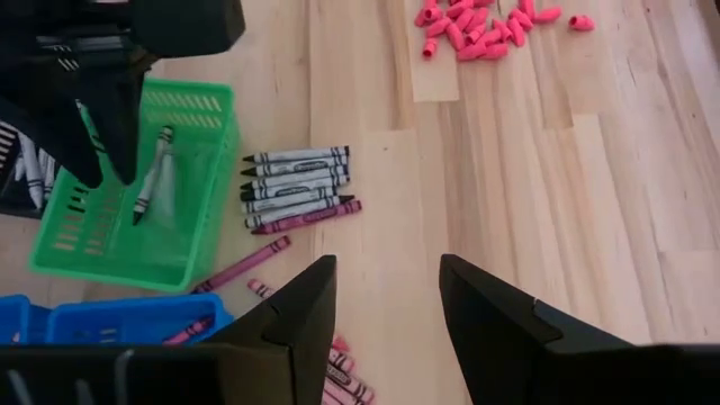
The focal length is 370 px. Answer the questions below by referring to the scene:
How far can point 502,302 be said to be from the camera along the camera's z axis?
74 millimetres

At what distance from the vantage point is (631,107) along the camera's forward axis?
0.321 m

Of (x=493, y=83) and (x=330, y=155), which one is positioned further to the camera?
(x=493, y=83)

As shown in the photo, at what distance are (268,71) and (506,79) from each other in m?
0.219

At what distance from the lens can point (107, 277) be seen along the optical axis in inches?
9.31

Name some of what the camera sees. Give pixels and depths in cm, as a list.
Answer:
- crayon (151, 179): 30.6 cm

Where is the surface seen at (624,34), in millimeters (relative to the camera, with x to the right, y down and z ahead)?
(252, -160, 340)

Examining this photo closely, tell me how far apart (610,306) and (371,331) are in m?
0.184

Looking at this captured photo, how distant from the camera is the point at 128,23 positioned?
16.8 centimetres

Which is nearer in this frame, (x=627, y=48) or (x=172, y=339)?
(x=172, y=339)

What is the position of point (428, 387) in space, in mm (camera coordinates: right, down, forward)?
(52, 134, 267)

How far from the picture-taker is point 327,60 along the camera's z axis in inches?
13.38

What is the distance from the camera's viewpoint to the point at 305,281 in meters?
0.084

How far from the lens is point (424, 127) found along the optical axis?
32.0 centimetres

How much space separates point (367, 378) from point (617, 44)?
1.215 feet

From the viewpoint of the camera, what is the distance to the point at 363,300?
284 millimetres

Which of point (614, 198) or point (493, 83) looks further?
point (493, 83)

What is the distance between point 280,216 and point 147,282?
0.343 feet
